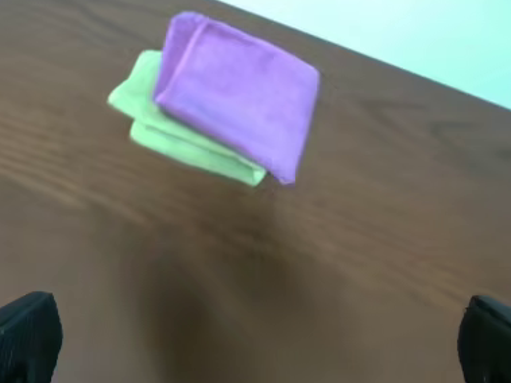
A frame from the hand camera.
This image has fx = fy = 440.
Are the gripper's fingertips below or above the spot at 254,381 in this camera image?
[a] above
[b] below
a
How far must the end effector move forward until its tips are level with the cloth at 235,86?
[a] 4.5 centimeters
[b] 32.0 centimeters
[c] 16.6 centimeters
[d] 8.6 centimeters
b
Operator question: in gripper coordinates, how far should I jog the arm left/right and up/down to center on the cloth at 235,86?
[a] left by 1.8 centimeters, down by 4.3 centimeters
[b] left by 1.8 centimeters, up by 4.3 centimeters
a
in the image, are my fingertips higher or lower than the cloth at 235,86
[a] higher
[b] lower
b
